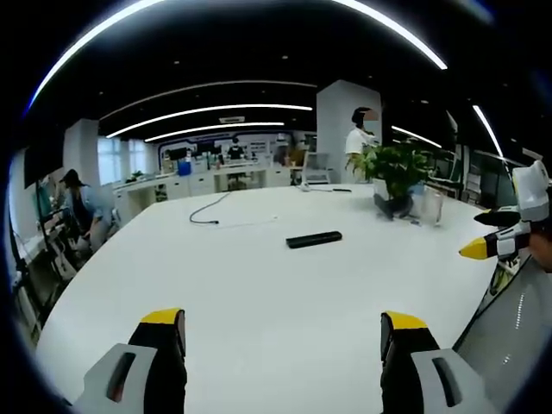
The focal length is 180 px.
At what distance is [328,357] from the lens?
17.6 cm

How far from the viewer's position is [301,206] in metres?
0.761

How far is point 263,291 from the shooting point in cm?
30.0

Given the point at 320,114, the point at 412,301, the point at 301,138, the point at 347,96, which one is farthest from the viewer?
the point at 301,138

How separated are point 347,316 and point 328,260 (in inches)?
6.17

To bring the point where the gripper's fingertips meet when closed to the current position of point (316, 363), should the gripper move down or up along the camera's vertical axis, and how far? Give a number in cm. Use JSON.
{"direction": "down", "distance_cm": 12.3}

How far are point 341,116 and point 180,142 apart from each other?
159.78 inches

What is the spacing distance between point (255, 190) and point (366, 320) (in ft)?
3.175

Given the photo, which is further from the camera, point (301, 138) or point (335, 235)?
point (301, 138)

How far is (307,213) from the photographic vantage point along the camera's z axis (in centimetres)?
67.8

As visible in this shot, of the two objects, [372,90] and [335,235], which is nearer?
[335,235]

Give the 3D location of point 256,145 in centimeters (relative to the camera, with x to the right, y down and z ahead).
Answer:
(-76.0, -196.4, 443.8)

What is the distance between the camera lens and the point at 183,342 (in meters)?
0.073

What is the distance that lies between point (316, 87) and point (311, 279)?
394.0 centimetres

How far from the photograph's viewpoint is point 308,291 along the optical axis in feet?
0.984

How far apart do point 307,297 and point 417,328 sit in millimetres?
232

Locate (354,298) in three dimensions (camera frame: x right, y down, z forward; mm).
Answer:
(117, 132, 274)

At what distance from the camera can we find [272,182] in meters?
2.573

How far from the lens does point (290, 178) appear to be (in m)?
2.616

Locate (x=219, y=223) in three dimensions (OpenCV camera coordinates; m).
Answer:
(-0.226, 0.011, 0.595)

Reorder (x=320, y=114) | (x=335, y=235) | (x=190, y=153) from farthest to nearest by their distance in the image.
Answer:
(x=190, y=153), (x=320, y=114), (x=335, y=235)

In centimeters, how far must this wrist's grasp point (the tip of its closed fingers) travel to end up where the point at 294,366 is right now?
13.2

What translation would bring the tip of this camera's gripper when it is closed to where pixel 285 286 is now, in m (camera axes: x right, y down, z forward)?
(0.003, 0.068, 0.188)

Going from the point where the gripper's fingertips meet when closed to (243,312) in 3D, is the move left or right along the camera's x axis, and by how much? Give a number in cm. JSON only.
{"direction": "left", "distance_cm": 6.3}

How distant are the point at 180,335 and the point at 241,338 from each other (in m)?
0.167

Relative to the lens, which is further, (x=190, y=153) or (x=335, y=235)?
(x=190, y=153)

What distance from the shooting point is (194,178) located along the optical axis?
2.128 metres
